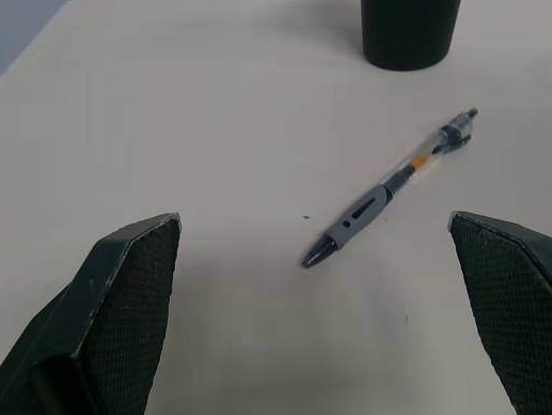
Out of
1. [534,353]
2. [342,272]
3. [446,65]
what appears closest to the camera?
[534,353]

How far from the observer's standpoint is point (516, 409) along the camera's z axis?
0.253 feet

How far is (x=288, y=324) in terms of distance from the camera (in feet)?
0.538

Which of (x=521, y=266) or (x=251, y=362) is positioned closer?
(x=521, y=266)

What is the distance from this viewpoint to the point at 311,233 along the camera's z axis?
196mm

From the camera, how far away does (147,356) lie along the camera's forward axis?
0.078 meters

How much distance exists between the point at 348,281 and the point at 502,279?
0.320ft

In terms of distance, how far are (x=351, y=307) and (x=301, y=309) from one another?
2.0 centimetres

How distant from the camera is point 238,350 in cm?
15.6

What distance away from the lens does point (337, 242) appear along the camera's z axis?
186mm

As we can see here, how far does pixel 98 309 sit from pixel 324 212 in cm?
15.0

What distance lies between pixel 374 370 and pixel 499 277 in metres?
0.074

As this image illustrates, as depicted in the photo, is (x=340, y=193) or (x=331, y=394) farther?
(x=340, y=193)

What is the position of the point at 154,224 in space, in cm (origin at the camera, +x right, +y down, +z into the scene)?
(-2.6, 0.4, 9.0)

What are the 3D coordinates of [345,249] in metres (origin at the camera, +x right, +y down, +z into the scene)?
(0.031, 0.019, 0.188)

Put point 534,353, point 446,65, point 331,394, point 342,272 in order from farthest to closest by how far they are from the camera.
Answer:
point 446,65, point 342,272, point 331,394, point 534,353

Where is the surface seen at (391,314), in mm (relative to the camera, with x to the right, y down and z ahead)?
(44, 41, 160)

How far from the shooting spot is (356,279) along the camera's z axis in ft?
0.578

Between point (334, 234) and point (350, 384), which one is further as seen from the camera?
point (334, 234)

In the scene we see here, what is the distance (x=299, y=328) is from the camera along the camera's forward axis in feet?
0.533

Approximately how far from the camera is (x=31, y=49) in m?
0.395

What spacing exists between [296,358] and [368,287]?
0.042 metres

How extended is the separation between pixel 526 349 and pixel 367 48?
26.1 cm
